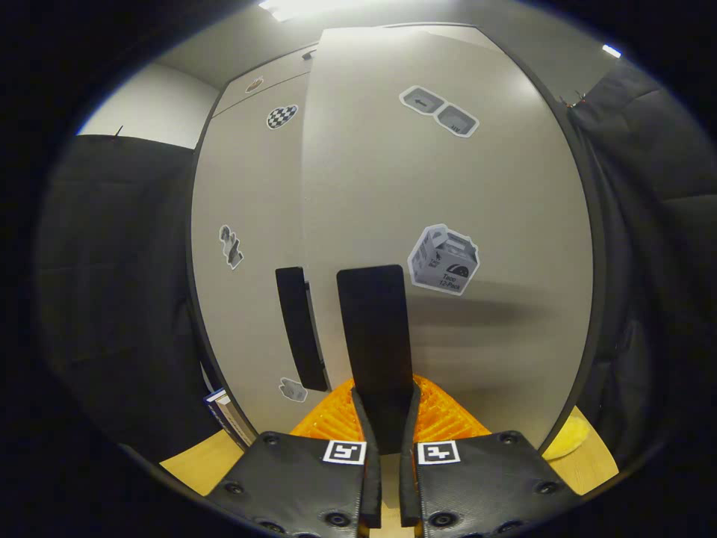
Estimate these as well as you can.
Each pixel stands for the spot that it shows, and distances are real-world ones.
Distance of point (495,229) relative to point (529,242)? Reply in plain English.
distance from point (529,242) to point (495,229) is roughly 0.032 meters
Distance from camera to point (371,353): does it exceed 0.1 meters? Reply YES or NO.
YES
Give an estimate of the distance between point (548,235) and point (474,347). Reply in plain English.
A string stretched from point (548,235) to point (474,347) would measure 0.124 meters.
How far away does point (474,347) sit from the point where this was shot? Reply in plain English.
The distance from the camera to point (474,347) is 0.175 meters.
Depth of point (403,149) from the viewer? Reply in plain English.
The range from the camera to point (403,149) is 0.168 meters.
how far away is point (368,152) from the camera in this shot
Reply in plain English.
The distance between the lens and point (368,152) is 0.173 meters.
